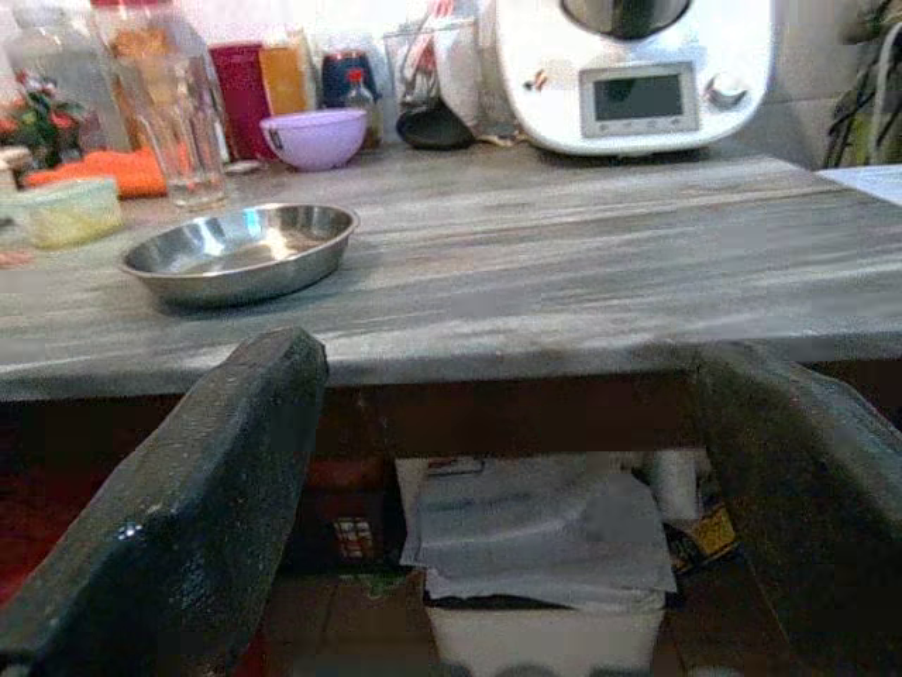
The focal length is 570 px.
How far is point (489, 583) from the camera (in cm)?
71.1
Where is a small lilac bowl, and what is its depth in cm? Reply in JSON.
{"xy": [317, 140], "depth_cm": 71.6}
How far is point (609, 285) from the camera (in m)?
0.333
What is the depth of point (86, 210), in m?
0.525
